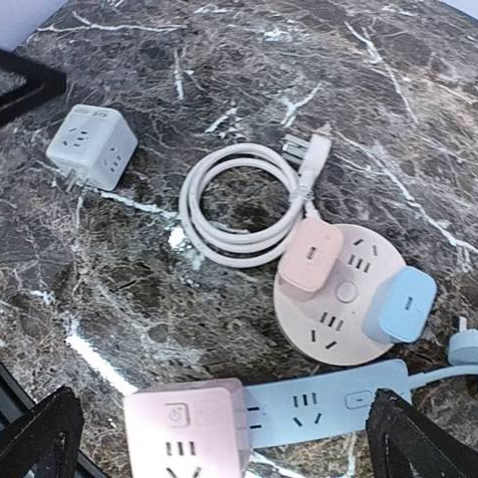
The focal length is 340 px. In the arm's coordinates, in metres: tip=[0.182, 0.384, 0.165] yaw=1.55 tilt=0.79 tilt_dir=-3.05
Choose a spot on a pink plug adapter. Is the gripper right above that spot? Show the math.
Pink plug adapter: pixel (186, 427)
Going straight down, the gripper lands at: (252, 379)
Error right in the image ≈ -0.029 m
Error up in the image ≈ -0.021 m
Image right, in the arm's axes = (cos(yaw), sin(yaw)) = (cos(1.55), sin(1.55)) = (0.021, 1.000)
Image up, in the arm's axes = (-sin(yaw), cos(yaw)) = (-1.000, 0.021)
Move = error right · image right + error up · image up = -0.029 · (0.021, 1.000) + (-0.021) · (-1.000, 0.021) = (0.020, -0.029) m
New position = tip + move = (0.182, 0.384) + (0.020, -0.029) = (0.202, 0.355) m
Length of the move = √(0.020² + (-0.029)²) = 0.035 m
Lined up (within 0.02 m)? 0.035 ≥ 0.02, so no
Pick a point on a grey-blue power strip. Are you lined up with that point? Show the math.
Grey-blue power strip: pixel (317, 407)
Going straight down, the gripper lands at: (252, 379)
Error right in the image ≈ 0.044 m
Error up in the image ≈ -0.019 m
Image right, in the arm's axes = (cos(yaw), sin(yaw)) = (cos(1.55), sin(1.55)) = (0.021, 1.000)
Image up, in the arm's axes = (-sin(yaw), cos(yaw)) = (-1.000, 0.021)
Move = error right · image right + error up · image up = 0.044 · (0.021, 1.000) + (-0.019) · (-1.000, 0.021) = (0.020, 0.044) m
New position = tip + move = (0.182, 0.384) + (0.020, 0.044) = (0.202, 0.428) m
Length of the move = √(0.020² + 0.044²) = 0.048 m
Lined up (within 0.02 m)? 0.048 ≥ 0.02, so no
